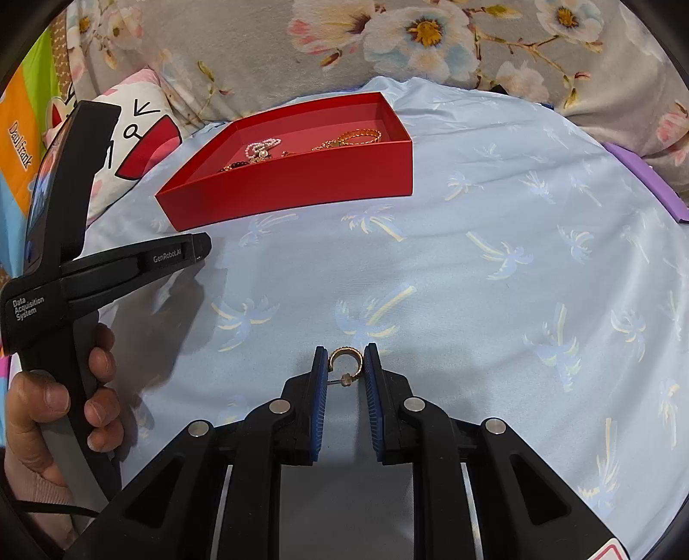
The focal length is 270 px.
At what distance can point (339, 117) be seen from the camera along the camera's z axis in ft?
1.157

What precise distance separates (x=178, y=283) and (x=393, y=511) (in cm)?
21.0

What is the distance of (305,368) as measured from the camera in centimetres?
12.8

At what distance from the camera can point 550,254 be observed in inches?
5.88

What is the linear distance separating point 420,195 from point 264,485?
8.67 inches

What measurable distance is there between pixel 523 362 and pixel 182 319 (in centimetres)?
21.1

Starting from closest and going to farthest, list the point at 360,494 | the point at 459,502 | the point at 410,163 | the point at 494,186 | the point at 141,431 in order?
the point at 459,502 < the point at 360,494 < the point at 141,431 < the point at 410,163 < the point at 494,186

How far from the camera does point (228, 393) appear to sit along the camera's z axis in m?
0.123

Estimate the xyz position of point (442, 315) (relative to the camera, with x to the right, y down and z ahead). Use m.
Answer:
(0.052, 0.014, 0.135)

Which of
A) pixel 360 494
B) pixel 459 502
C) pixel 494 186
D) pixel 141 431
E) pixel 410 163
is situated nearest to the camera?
pixel 459 502

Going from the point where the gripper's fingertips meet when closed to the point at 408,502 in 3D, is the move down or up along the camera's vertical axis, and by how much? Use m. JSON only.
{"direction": "down", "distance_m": 0.051}

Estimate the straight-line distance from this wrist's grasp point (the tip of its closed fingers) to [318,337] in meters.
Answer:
0.022

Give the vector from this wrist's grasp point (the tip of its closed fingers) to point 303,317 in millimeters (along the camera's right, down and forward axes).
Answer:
(-25, -21, 19)

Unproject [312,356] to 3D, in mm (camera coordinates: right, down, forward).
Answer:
(-17, 34, 132)

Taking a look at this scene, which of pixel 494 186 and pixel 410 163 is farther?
pixel 494 186

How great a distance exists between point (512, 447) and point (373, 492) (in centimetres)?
6.3

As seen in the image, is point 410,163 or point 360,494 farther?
point 410,163

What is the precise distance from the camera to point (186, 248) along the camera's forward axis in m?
0.120

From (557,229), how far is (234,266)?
10.22 inches

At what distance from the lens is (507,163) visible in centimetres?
23.7

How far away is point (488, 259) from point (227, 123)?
63.0cm

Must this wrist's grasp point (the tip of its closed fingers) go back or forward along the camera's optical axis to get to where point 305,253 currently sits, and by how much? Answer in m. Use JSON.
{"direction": "forward", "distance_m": 0.053}

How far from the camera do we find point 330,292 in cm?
15.7

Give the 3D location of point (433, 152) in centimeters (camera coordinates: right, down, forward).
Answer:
(9.8, -15.4, 25.9)

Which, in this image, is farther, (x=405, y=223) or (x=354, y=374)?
(x=405, y=223)

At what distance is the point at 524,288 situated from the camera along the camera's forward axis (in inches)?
5.39

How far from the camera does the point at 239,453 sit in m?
0.054
